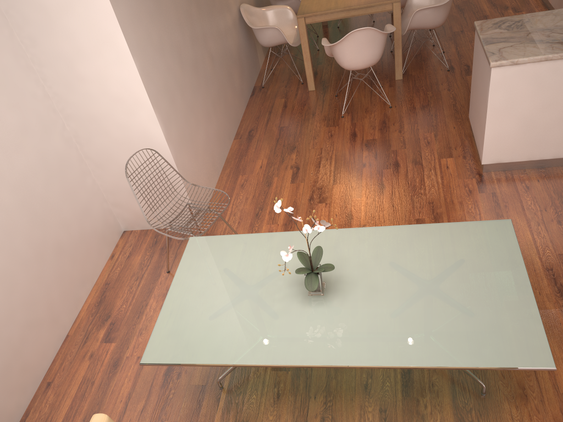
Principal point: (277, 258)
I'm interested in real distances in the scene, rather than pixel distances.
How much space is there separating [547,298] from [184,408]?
2232 millimetres

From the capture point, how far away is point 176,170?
3.51 meters

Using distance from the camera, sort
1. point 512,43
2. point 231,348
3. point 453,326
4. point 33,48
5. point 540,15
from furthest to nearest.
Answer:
1. point 540,15
2. point 512,43
3. point 33,48
4. point 231,348
5. point 453,326

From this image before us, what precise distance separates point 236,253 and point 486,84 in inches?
85.3

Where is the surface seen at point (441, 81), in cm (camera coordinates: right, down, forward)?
(169, -183, 502)

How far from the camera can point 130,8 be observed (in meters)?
3.09

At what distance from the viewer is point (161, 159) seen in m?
3.43

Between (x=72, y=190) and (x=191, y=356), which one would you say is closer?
(x=191, y=356)

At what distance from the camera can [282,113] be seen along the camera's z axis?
5.20 m

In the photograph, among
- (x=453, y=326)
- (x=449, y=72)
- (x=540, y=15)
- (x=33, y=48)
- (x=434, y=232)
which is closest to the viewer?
(x=453, y=326)

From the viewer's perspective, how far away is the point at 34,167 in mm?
3204

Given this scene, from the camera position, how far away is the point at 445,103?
15.4ft

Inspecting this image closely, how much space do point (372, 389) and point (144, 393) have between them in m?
1.37

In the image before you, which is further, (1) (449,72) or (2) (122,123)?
(1) (449,72)

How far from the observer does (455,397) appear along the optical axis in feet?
8.34

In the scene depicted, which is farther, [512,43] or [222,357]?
[512,43]

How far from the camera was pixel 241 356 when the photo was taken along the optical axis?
2.31 meters

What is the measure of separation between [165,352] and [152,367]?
2.43 feet

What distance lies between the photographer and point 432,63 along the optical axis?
17.6 feet

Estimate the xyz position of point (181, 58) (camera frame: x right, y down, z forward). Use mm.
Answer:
(-759, -1576, 3830)

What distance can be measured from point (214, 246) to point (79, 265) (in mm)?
1292

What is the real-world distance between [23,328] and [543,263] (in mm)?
3299

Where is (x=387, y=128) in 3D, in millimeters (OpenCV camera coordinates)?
(1036, -1223, 4571)
